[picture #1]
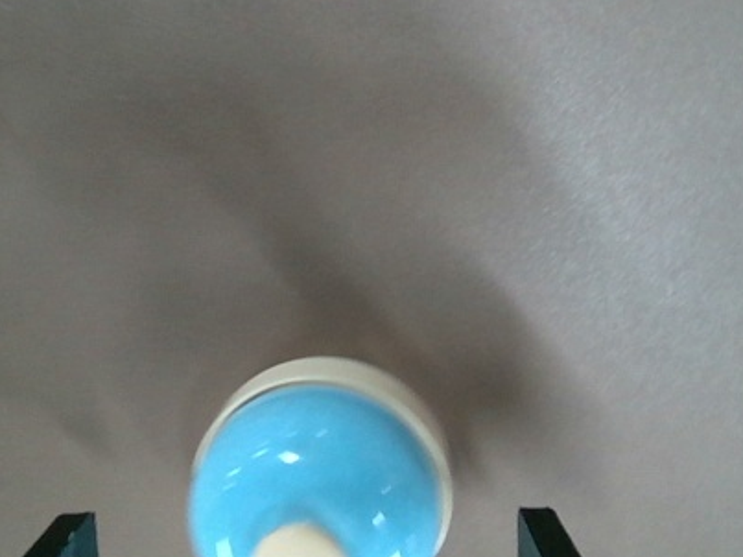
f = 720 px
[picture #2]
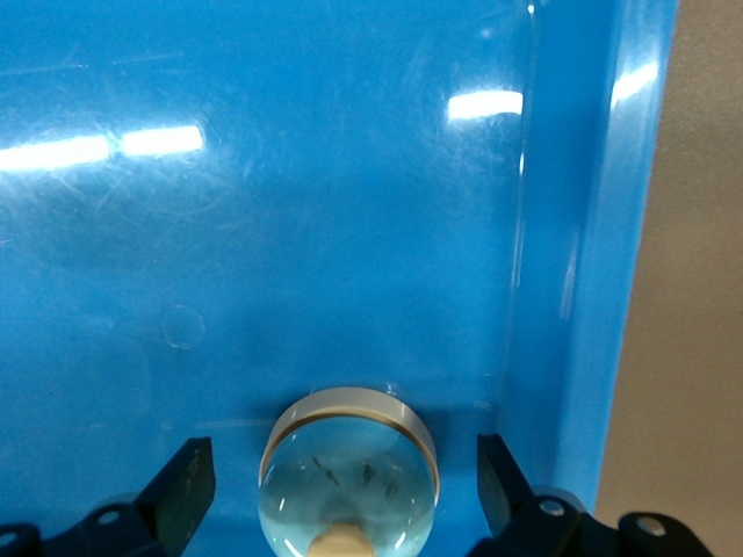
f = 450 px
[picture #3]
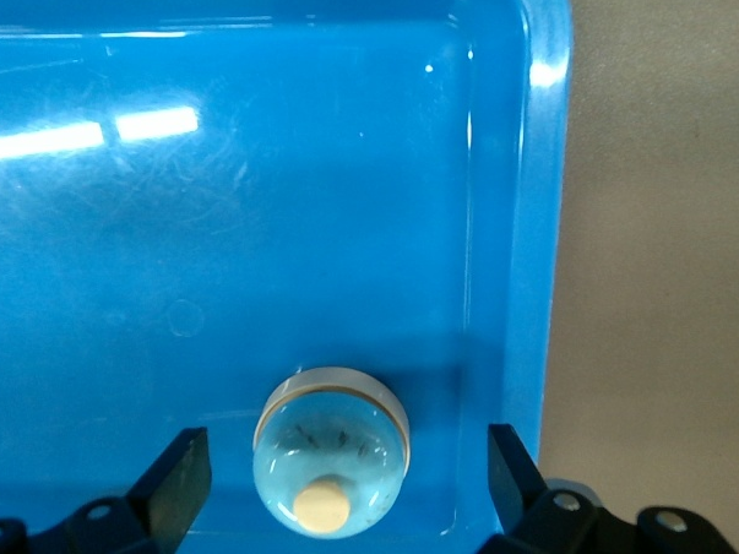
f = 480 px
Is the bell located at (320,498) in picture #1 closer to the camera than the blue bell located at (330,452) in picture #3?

Yes

